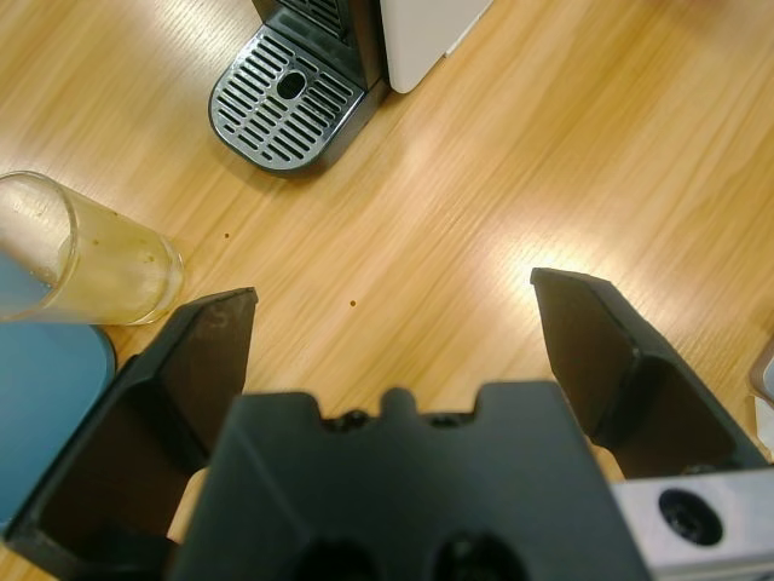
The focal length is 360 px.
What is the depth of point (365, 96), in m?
0.218
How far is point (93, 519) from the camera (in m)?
0.058
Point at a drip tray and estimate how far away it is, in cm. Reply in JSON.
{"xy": [281, 105], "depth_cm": 22.2}
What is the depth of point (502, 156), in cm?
23.2
